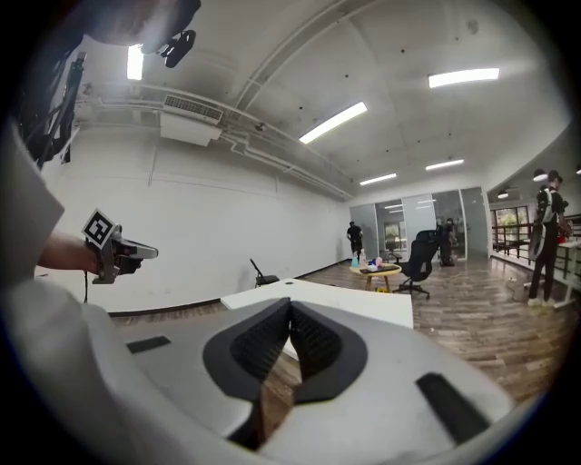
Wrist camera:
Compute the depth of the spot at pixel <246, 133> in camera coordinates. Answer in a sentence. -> The depth is 2.14 metres.
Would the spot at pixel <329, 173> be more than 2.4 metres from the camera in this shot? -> Yes.
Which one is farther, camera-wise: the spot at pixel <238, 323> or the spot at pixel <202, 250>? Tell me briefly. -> The spot at pixel <202, 250>.
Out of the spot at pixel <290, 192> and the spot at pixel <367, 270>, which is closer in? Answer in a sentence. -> The closer one is the spot at pixel <367, 270>.
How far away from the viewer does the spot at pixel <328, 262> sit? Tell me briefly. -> About 4.63 metres from the camera.
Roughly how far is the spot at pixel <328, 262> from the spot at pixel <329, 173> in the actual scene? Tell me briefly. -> Close to 3.29 metres.
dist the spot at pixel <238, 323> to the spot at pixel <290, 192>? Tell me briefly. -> approx 3.81 metres
